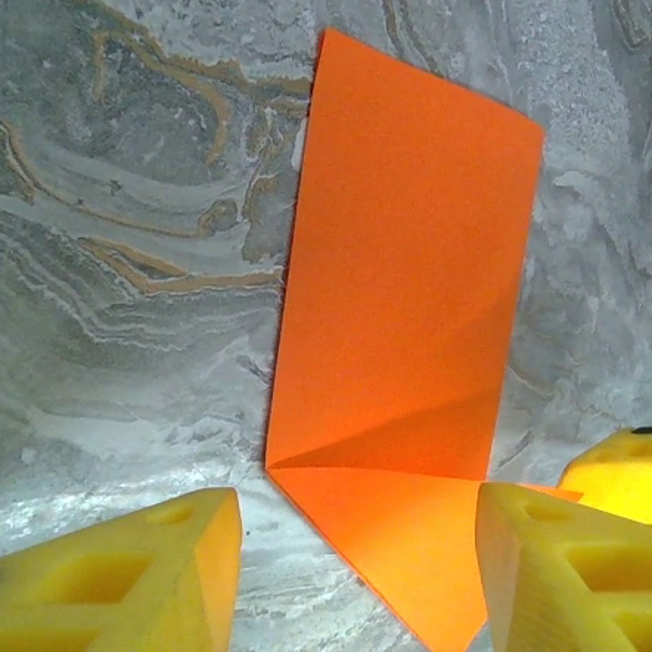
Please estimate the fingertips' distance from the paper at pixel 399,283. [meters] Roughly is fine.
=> 0.08 m
